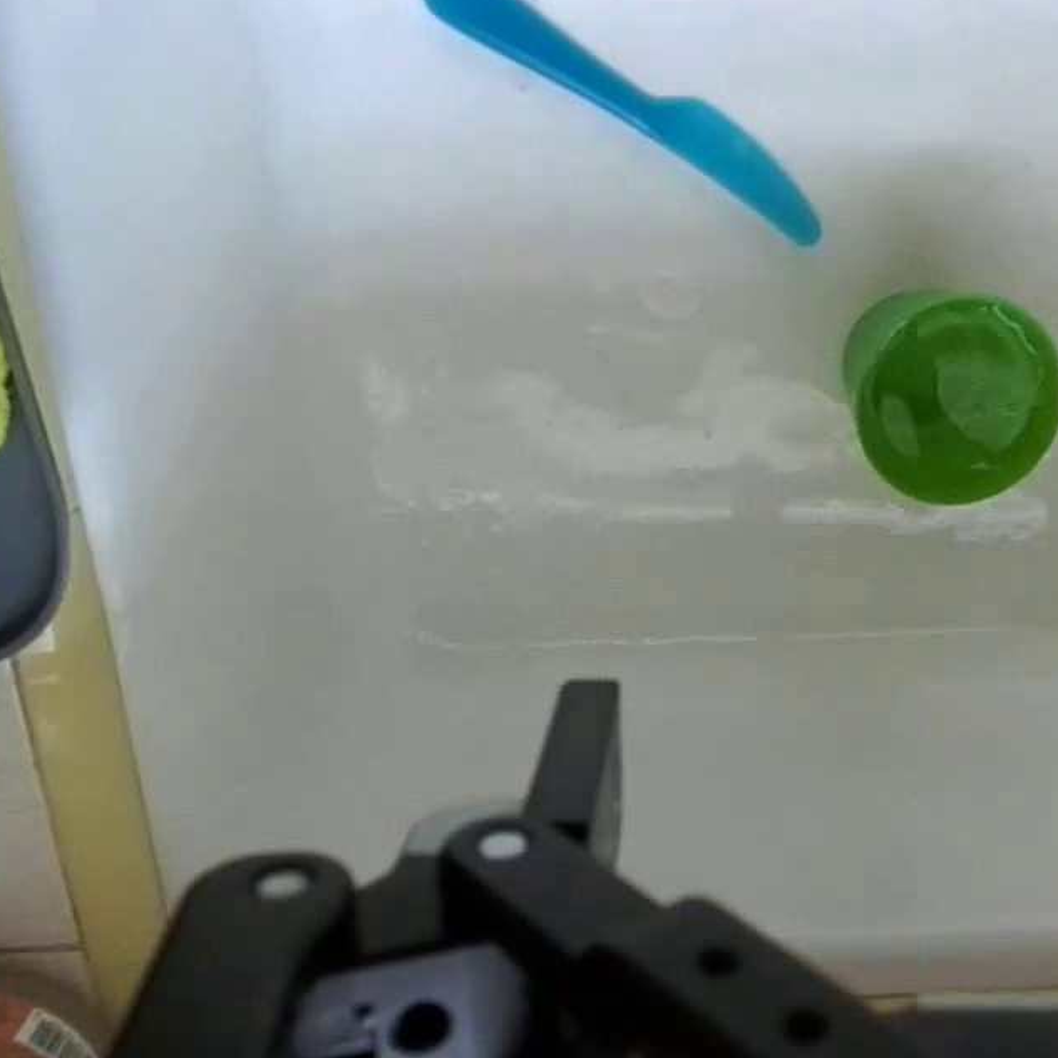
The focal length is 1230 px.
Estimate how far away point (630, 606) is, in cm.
53.1
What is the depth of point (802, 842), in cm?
47.6
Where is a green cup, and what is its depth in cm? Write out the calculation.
Position in the image: (951, 362)
Edge pixels: (953, 293), (953, 503)
Size in the image = 503 - 293 = 210 px
Physical size ≈ 7.5 cm
Distance from the camera = focal length · physical size / size in the image = 1230 · 7.5 / 210 = 43.9 cm
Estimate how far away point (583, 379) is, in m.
0.500
